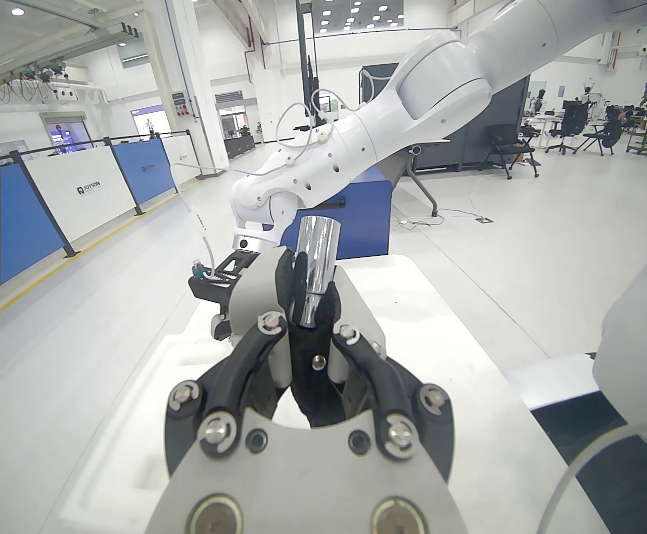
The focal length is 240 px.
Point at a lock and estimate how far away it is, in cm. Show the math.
Location: (318, 253)
Edge pixels: (305, 326), (321, 216)
Apparent size = √((321 - 305)² + (326 - 216)²) = 111 px
Physical size ≈ 5.7 cm
Distance from the camera = focal length × physical size / apparent size = 240 × 5.7 / 111 = 12.3 cm
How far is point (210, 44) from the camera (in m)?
5.432
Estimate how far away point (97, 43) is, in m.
3.889
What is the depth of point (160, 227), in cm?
325.6
